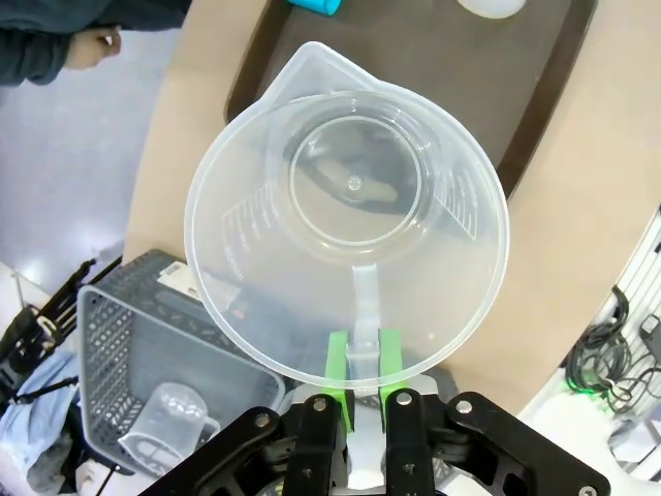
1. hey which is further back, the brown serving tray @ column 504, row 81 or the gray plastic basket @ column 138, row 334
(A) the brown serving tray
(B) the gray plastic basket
(B)
